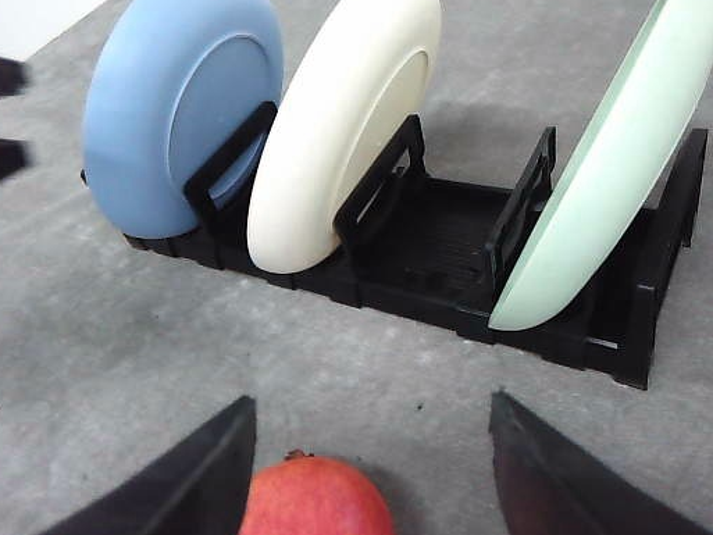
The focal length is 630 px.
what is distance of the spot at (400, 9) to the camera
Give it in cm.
Estimated at 30.5 centimeters.

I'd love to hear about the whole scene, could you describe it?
A black rack sits on a mottled grey surface, holding a blue, a cream and a pale green dish on their edges. In the foreground, a round red fruit lies near the blurry dark fingers of a gripper. More dark, blurry shapes poke in at the left edge.

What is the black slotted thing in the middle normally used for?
Holding dishes upright

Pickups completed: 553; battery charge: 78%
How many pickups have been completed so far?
So far, 553 pickups have been completed.

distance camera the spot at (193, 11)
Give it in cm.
Roughly 36.5 centimeters.

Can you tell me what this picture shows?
Three pastel dishes stand in a black rack on a grey surface, with a round red fruit in front of the gripper.

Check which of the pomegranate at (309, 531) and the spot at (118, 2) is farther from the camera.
That's the spot at (118, 2).

